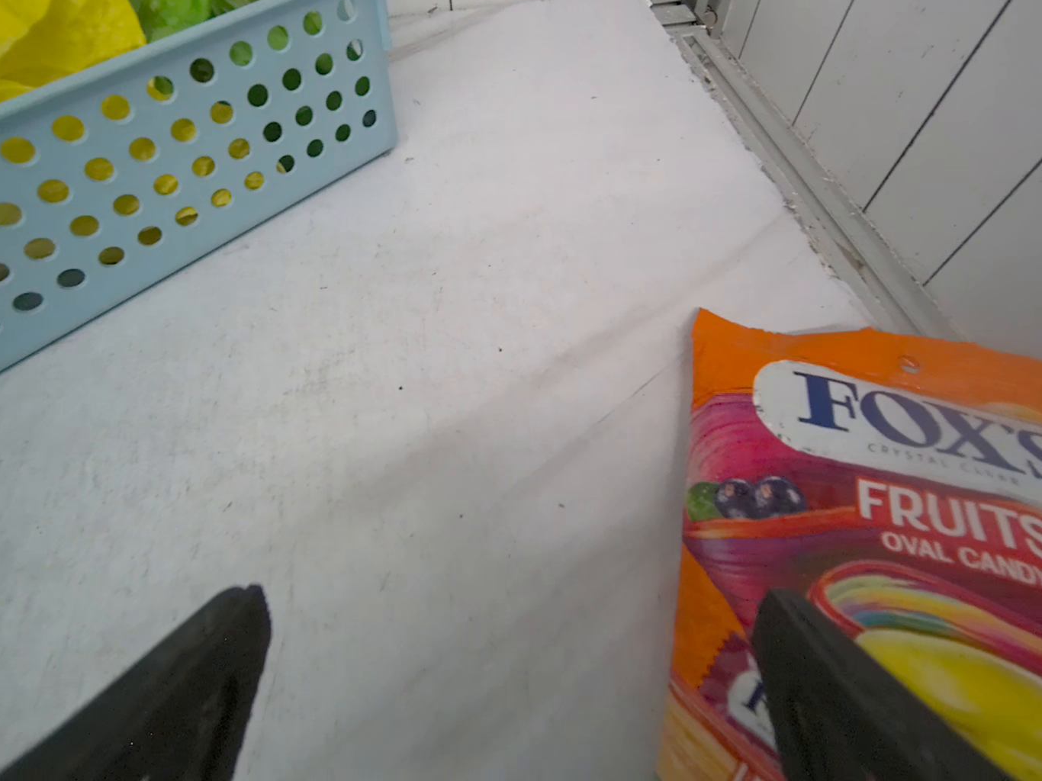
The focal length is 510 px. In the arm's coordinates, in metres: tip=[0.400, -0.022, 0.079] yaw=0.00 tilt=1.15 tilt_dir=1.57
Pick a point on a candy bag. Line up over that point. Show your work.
Candy bag: at (946, 499)
Going straight down, the gripper lands at: (512, 668)
Offset right in the image ≈ 0.118 m
Offset up in the image ≈ 0.033 m
Image right, in the arm's axes = (cos(yaw), sin(yaw)) = (cos(0.00), sin(0.00)) = (1.000, 0.000)
Image up, in the arm's axes = (-sin(yaw), cos(yaw)) = (0.000, 1.000)
Move = offset right × image right + offset up × image up = 0.118 × (1.000, 0.000) + 0.033 × (0.000, 1.000) = (0.118, 0.033) m
Target = tip + move = (0.400, -0.022) + (0.118, 0.033) = (0.518, 0.011) m
Length of the move = √(0.118² + 0.033²) = 0.123 m
Already lined up (within 0.02 m)? 0.123 ≥ 0.02, so no
